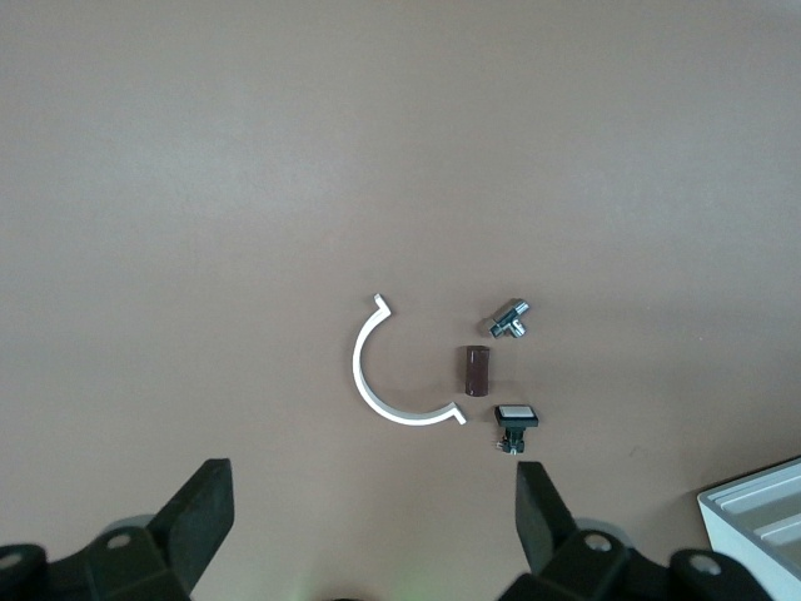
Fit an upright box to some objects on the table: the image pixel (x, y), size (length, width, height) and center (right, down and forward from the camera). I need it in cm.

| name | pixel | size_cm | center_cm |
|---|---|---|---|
| dark brown cylinder | [477, 357] | [6.2, 2.7, 2.3] | [9.9, 8.9, 62.3] |
| white curved plastic part | [424, 418] | [19.6, 9.3, 2.1] | [-0.8, 9.7, 62.3] |

